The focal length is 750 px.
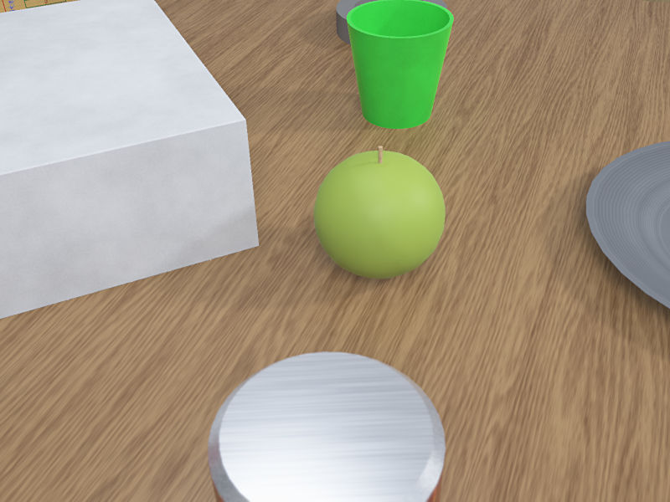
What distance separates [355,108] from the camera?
63.6cm

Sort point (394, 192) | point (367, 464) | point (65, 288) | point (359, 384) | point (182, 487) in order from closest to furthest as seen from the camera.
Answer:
point (367, 464), point (359, 384), point (182, 487), point (394, 192), point (65, 288)

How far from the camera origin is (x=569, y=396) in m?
0.382

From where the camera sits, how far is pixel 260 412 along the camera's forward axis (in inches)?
9.35

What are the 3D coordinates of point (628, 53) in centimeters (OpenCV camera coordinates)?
(28.1, -19.0, 71.4)

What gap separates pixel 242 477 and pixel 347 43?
0.594 m

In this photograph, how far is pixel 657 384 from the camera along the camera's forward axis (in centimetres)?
38.7

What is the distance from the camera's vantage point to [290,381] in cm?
24.7

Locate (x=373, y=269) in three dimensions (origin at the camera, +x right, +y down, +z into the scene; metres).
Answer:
(0.022, 0.011, 0.428)

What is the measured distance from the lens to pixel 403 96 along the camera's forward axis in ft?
1.914

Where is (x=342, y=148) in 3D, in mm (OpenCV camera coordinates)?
(6, -80, 583)

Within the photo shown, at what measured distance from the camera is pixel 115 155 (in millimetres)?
408

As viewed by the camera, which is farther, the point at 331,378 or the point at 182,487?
the point at 182,487

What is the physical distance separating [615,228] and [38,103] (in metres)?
0.364

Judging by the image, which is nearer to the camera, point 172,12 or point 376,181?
point 376,181

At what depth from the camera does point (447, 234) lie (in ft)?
1.615

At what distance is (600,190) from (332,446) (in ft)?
1.127

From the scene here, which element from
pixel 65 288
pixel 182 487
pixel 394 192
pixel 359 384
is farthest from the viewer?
pixel 65 288

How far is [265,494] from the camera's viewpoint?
0.214m

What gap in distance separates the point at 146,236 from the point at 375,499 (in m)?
0.276

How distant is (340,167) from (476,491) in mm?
194

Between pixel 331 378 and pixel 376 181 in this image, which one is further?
pixel 376 181

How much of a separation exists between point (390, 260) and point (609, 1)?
56.1 cm
